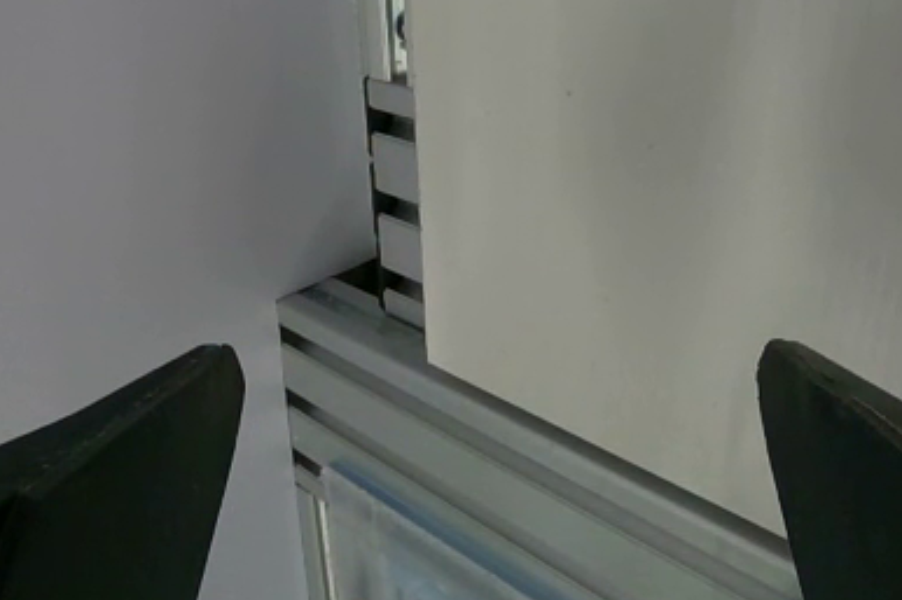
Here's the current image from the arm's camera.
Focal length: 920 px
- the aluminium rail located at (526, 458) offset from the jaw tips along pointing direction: 5.1 cm
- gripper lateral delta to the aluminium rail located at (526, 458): right 1.0 cm
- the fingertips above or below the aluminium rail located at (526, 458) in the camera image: above
